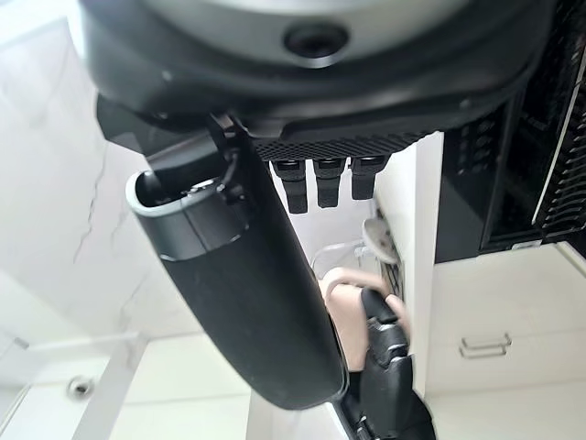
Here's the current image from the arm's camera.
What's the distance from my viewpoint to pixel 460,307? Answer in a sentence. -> Looking through the camera, pixel 460,307 is about 689mm away.
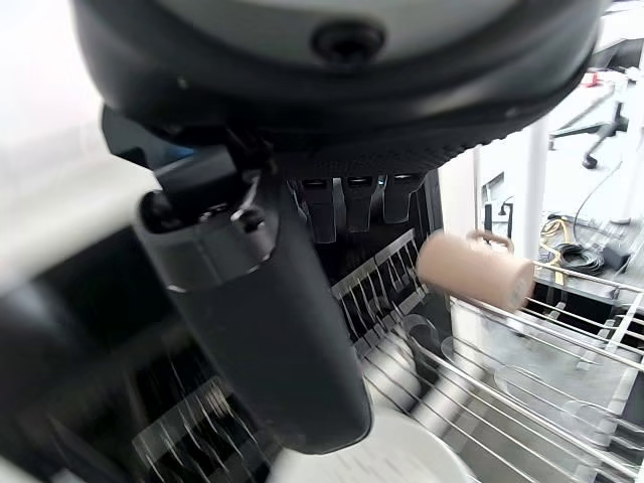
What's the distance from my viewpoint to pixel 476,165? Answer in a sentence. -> Looking through the camera, pixel 476,165 is about 473mm away.
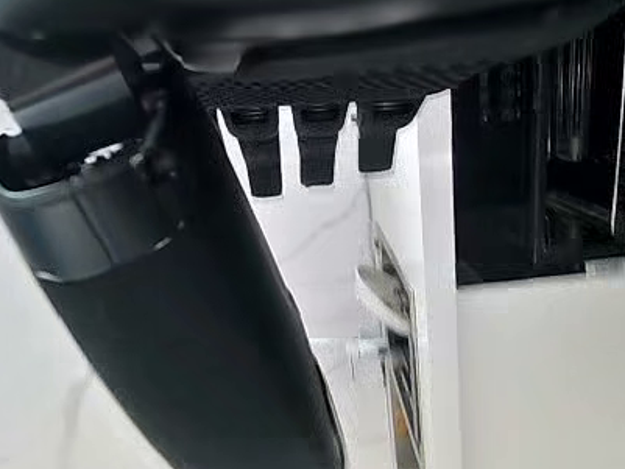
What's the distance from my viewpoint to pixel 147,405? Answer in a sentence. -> Looking through the camera, pixel 147,405 is about 73mm away.
